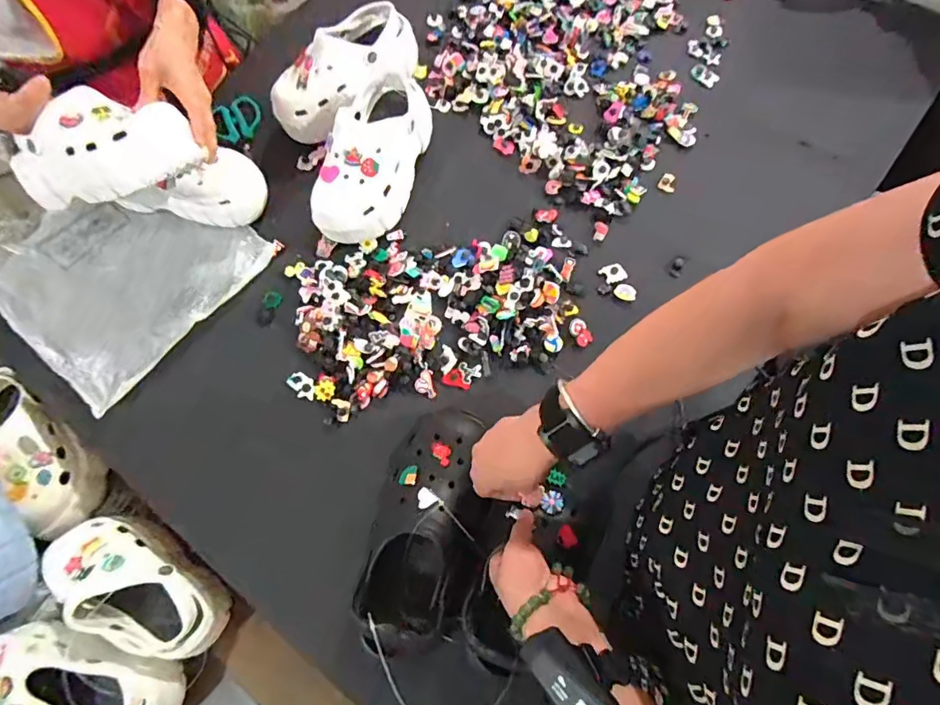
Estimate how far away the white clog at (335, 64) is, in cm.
76.7
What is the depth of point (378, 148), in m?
0.673
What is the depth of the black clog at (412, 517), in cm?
54.8
